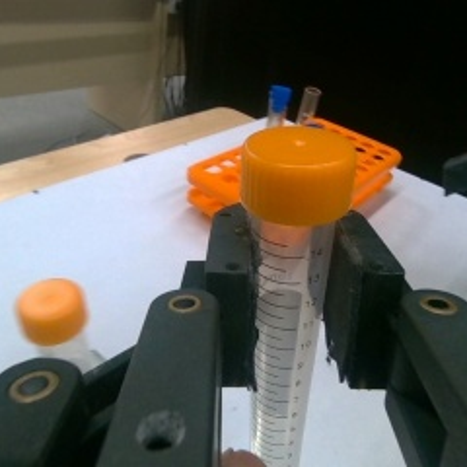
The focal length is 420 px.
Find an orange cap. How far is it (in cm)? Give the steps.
Pixel: (296, 158)
Opposite edges: (242, 176), (353, 176)
Apparent size = 353 − 242 = 111 px
Physical size ≈ 2.2 cm
Depth = focal length × physical size ÷ apparent size = 420 × 2.2 ÷ 111 = 8.3 cm
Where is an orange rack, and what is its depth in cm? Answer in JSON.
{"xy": [215, 174], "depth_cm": 38.9}
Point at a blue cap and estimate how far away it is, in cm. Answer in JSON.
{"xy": [279, 92], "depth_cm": 35.5}
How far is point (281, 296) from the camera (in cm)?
9.4
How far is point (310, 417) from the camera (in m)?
0.258
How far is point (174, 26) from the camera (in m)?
1.728
